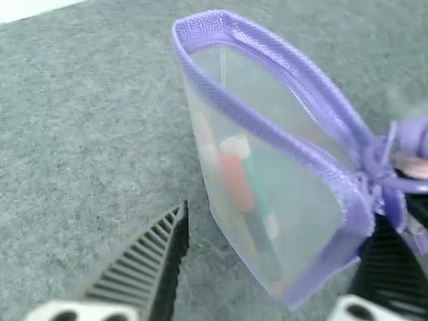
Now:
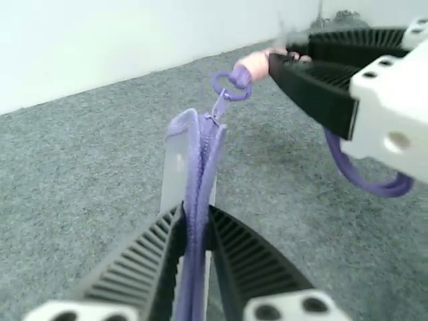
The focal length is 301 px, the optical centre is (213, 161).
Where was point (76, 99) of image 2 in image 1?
[65, 15]
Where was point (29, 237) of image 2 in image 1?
[24, 176]
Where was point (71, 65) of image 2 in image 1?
out of view
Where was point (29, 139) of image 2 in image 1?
[15, 63]
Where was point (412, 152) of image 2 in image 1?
out of view
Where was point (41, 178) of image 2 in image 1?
[31, 111]
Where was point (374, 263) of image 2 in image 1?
hidden
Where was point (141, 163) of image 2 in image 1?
[141, 97]
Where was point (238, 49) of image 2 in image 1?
out of view
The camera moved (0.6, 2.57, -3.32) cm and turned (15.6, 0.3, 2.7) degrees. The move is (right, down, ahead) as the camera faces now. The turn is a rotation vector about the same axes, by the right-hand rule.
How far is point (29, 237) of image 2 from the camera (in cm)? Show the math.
Same point in image 1: (24, 176)
Lens distortion: small
Without the rotation = (24, 176) rotated by (-15.6, -0.3, -2.7) degrees = (14, 271)
Parallax in y = 271 − 237 = 34 px
Pixels from centre = 271 − 161 = 110 px
Depth = (focal length × move down − pixels from centre × move ahead) / parallax = (301 × 2.57 − 110 × (-3.32)) / 34 = (773.57 − (-365.2)) / 34 = 1138.77 / 34 = 33.5 cm
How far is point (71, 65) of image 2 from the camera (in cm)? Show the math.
Same point in image 1: out of view, so can't triangulate
Depth ≈ 45.7 cm
